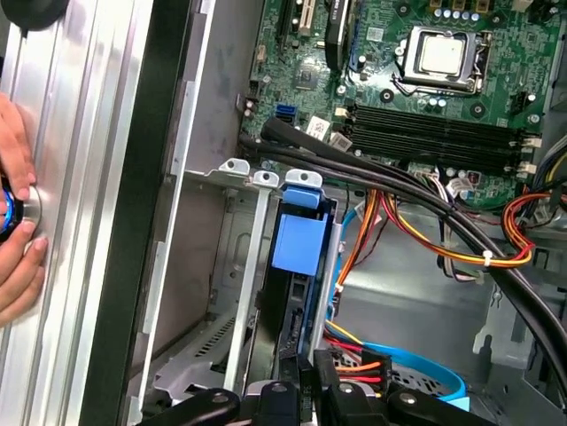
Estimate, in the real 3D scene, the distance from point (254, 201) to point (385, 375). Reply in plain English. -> From point (254, 201) to point (385, 375) it is 0.200 metres.
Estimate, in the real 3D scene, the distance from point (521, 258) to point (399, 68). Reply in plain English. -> From point (521, 258) to point (399, 68) it is 0.181 metres.
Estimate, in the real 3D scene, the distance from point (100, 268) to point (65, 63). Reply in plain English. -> From point (100, 268) to point (65, 63) it is 0.217 metres.
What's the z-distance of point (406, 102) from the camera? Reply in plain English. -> Point (406, 102) sits 0.299 metres from the camera.
